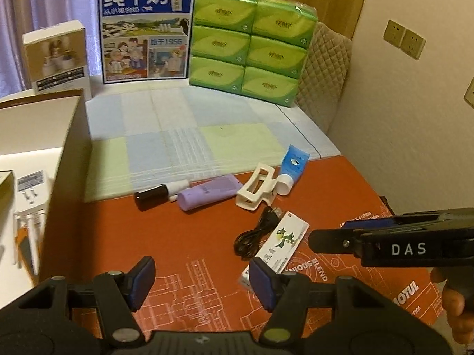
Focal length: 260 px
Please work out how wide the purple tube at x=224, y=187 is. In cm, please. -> around 3.2 centimetres
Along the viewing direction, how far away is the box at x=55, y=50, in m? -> around 0.394 metres
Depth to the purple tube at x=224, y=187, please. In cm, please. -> around 39.0 centimetres
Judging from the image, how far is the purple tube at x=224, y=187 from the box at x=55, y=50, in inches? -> around 17.1 inches
